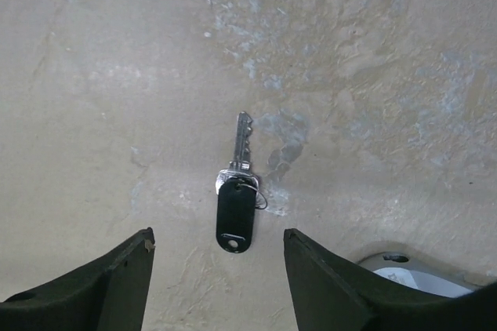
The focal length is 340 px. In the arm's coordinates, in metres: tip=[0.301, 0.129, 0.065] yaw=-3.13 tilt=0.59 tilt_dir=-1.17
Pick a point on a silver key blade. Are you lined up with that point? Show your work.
Silver key blade: pixel (238, 165)
Going straight down, the gripper lands at: (239, 194)
Gap right in the picture: about -0.002 m
Gap up in the picture: about 0.015 m
Picture right, in the arm's axes = (cos(yaw), sin(yaw)) = (cos(-3.13), sin(-3.13)) = (-1.000, -0.012)
Picture up, in the arm's axes = (-sin(yaw), cos(yaw)) = (0.012, -1.000)
Move = gap right * picture right + gap up * picture up = -0.002 * (-1.000, -0.012) + 0.015 * (0.012, -1.000) = (0.002, -0.015) m
Target = tip + move = (0.301, 0.129) + (0.002, -0.015) = (0.303, 0.114) m
Length of the move = sqrt(0.002^2 + (-0.015)^2) = 0.015 m
Lined up (within 0.02 m)? 0.015 < 0.02, so yes
